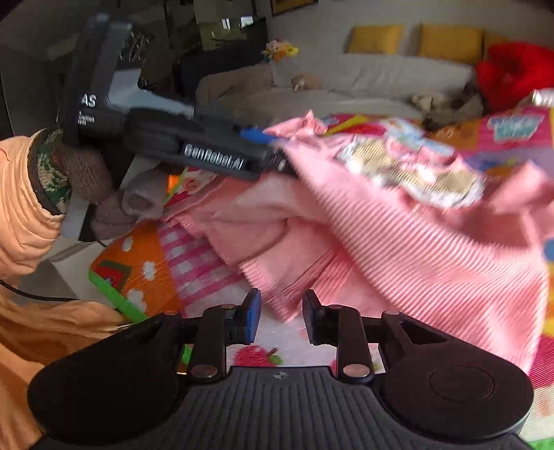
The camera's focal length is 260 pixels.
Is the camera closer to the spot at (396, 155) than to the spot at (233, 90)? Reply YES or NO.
YES.

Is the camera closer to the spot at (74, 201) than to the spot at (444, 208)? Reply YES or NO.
YES.

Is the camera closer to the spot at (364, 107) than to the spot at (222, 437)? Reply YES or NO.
NO.

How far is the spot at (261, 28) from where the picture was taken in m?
2.047m.

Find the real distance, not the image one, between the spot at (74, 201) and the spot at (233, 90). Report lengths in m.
2.116m.

